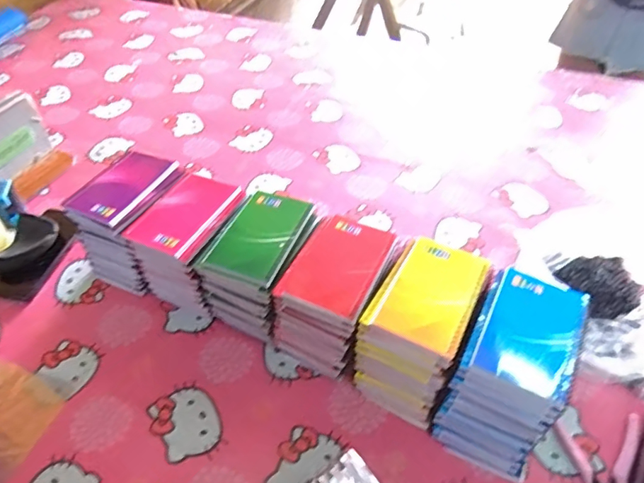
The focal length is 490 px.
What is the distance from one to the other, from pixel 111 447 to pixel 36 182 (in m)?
0.521

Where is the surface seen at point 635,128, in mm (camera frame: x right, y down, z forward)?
(600, -217, 930)

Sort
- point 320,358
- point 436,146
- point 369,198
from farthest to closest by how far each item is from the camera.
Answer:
point 436,146, point 369,198, point 320,358

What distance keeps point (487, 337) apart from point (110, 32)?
1.203 metres

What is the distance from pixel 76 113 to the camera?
3.280 feet

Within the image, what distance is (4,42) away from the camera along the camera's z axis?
46.58 inches

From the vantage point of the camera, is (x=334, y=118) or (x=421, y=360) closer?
(x=421, y=360)

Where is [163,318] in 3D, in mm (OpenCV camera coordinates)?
(-210, 102, 643)

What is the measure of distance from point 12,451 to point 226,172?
510mm

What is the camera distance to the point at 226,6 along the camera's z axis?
2.214 metres

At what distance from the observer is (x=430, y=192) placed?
2.664 ft

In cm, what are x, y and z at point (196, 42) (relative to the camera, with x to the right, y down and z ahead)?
(-30.7, -48.8, 119.3)

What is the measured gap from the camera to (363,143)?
0.910 meters

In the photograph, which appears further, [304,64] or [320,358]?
[304,64]

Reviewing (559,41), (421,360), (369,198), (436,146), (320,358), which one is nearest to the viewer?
(421,360)

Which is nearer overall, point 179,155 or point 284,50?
point 179,155

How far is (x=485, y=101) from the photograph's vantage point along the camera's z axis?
105.4cm

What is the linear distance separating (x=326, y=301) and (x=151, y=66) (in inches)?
34.13

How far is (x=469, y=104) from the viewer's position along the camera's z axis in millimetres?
1041

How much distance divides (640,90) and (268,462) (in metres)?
1.062

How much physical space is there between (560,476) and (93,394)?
1.731 feet

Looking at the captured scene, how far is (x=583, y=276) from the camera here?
617mm

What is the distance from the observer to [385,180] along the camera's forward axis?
83.6 cm
